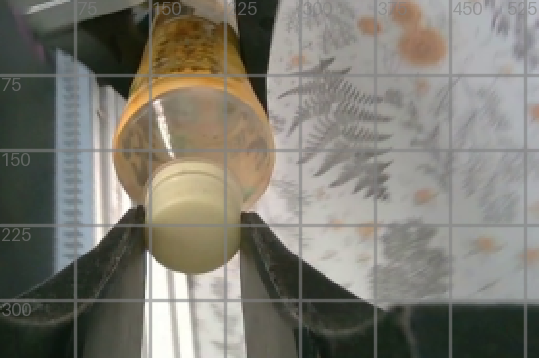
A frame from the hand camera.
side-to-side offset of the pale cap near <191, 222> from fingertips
0.1cm to the left
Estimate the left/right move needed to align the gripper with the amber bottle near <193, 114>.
0.1cm to the left
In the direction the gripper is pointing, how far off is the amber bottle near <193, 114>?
3.2cm
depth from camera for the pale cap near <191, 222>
13.2cm
